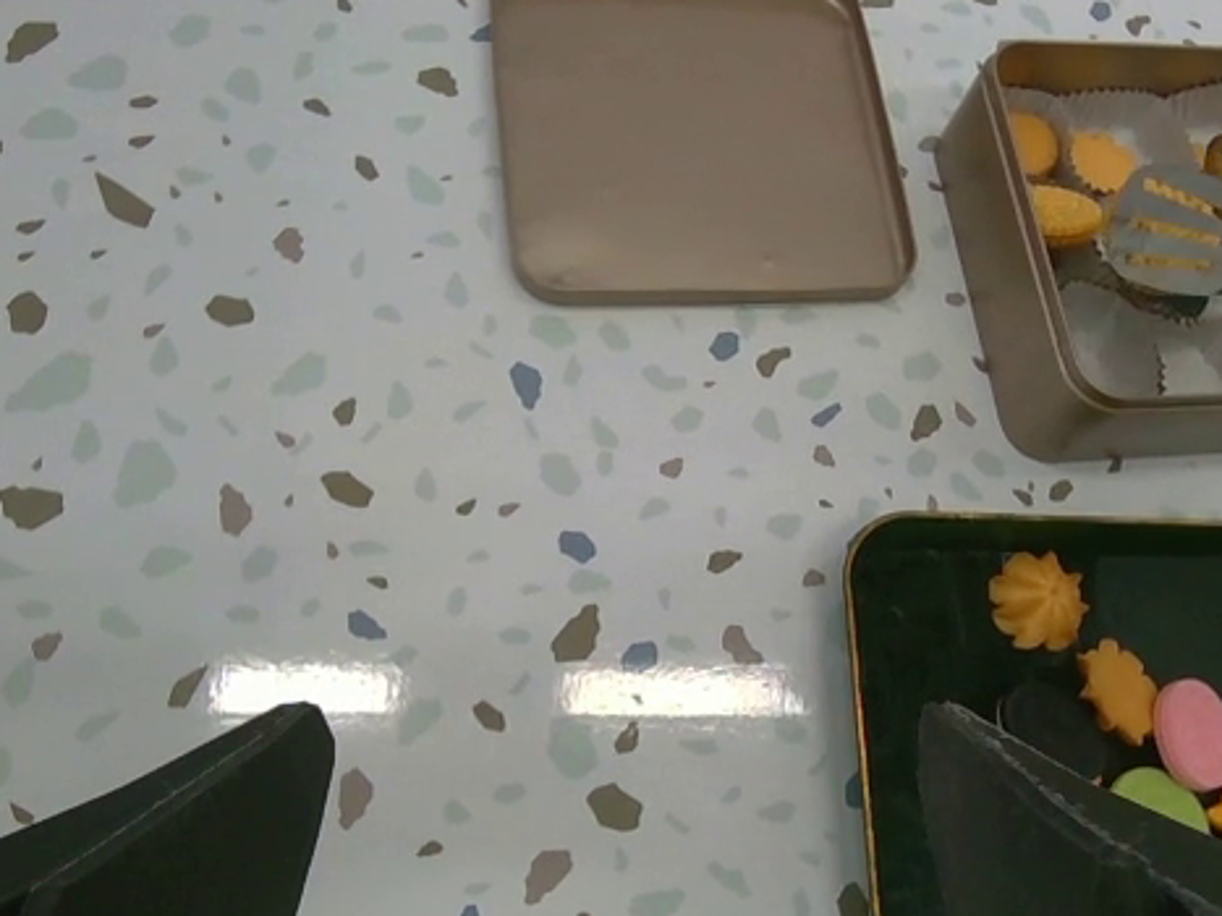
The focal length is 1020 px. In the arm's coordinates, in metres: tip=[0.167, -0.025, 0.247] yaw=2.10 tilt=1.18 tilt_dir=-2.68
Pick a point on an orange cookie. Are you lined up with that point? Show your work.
Orange cookie: pixel (1121, 689)
Spot straight below the gripper: (545, 832)
Offset right in the picture ≈ 0.225 m
Offset up in the picture ≈ 0.055 m
Picture right, in the arm's axes = (cos(yaw), sin(yaw)) = (cos(2.10), sin(2.10)) = (-0.505, 0.863)
Picture up, in the arm's axes = (-sin(yaw), cos(yaw)) = (-0.863, -0.505)
Move = offset right × picture right + offset up × picture up = 0.225 × (-0.505, 0.863) + 0.055 × (-0.863, -0.505) = (-0.161, 0.166) m
Target = tip + move = (0.167, -0.025) + (-0.161, 0.166) = (0.006, 0.141) m
Length of the move = √((-0.161)² + 0.166²) = 0.231 m
Lined up (within 0.02 m)? 0.231 ≥ 0.02, so no
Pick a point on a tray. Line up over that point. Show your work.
Tray: pixel (692, 113)
Spot straight below the gripper: (545, 832)
Offset right in the picture ≈ 0.056 m
Offset up in the picture ≈ 0.330 m
Picture right, in the arm's axes = (cos(yaw), sin(yaw)) = (cos(2.10), sin(2.10)) = (-0.505, 0.863)
Picture up, in the arm's axes = (-sin(yaw), cos(yaw)) = (-0.863, -0.505)
Move = offset right × picture right + offset up × picture up = 0.056 × (-0.505, 0.863) + 0.330 × (-0.863, -0.505) = (-0.313, -0.118) m
Target = tip + move = (0.167, -0.025) + (-0.313, -0.118) = (-0.146, -0.143) m
Length of the move = √((-0.313)² + (-0.118)²) = 0.335 m
Lined up to begin with (within 0.02 m)? 0.335 ≥ 0.02, so no
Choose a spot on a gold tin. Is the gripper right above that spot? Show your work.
Gold tin: pixel (1058, 417)
Spot straight below the gripper: (545, 832)
Offset right in the picture ≈ 0.206 m
Offset up in the picture ≈ 0.168 m
Picture right, in the arm's axes = (cos(yaw), sin(yaw)) = (cos(2.10), sin(2.10)) = (-0.505, 0.863)
Picture up, in the arm's axes = (-sin(yaw), cos(yaw)) = (-0.863, -0.505)
Move = offset right × picture right + offset up × picture up = 0.206 × (-0.505, 0.863) + 0.168 × (-0.863, -0.505) = (-0.249, 0.093) m
Target = tip + move = (0.167, -0.025) + (-0.249, 0.093) = (-0.082, 0.068) m
Length of the move = √((-0.249)² + 0.093²) = 0.266 m
Lined up (within 0.02 m)? 0.266 ≥ 0.02, so no
